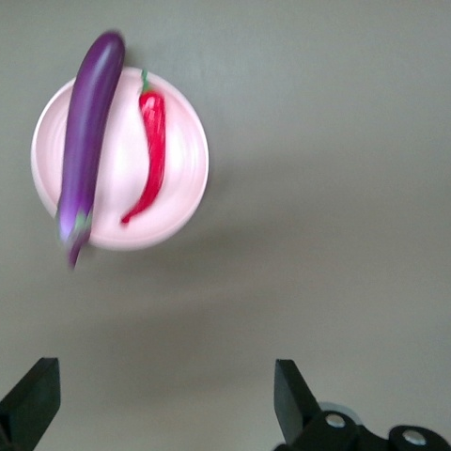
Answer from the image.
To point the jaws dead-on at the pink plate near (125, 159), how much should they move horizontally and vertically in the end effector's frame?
The alignment correction needed for the pink plate near (125, 159) in the gripper frame is 6.7 centimeters to the left and 12.1 centimeters up.
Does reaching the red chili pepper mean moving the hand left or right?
The answer is left.
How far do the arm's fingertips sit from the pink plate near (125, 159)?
About 30.4 centimeters straight-line.
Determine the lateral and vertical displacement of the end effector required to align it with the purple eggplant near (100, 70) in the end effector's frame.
7.9 centimeters to the left and 19.8 centimeters up should do it.
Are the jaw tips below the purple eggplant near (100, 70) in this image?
Yes.
